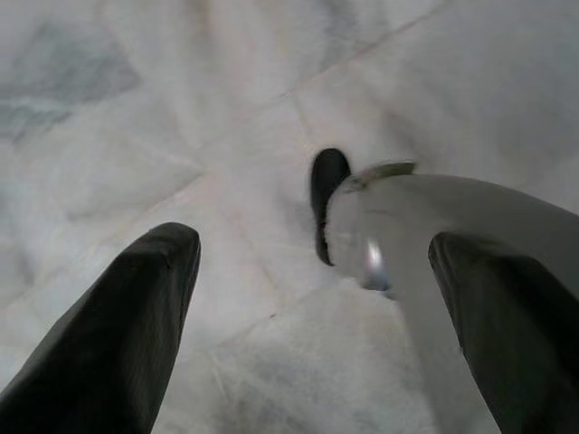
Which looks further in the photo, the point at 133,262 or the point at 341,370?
the point at 341,370

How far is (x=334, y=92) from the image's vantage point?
23.36 inches

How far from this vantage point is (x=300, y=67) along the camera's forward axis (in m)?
0.59

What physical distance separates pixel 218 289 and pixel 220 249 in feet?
0.23

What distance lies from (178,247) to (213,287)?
1.881 ft

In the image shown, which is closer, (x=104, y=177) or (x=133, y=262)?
(x=133, y=262)

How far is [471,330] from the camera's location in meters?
0.08

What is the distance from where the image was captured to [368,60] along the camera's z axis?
1.927 ft

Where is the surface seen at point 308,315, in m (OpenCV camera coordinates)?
(0.027, 0.169, 0.639)

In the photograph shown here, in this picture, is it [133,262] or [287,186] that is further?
[287,186]

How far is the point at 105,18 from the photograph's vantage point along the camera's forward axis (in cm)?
58.3

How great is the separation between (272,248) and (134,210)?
0.791ft

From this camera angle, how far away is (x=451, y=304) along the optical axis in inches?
3.62

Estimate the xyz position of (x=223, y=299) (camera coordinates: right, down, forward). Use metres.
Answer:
(-0.119, 0.142, 0.637)

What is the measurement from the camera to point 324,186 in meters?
0.59

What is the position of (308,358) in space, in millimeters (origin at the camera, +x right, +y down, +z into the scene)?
(29, 248, 648)

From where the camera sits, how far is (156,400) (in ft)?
0.24

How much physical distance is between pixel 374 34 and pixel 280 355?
559 mm

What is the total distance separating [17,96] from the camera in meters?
0.60

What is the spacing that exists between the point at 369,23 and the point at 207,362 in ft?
2.07

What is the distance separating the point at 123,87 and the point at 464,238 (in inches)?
24.92
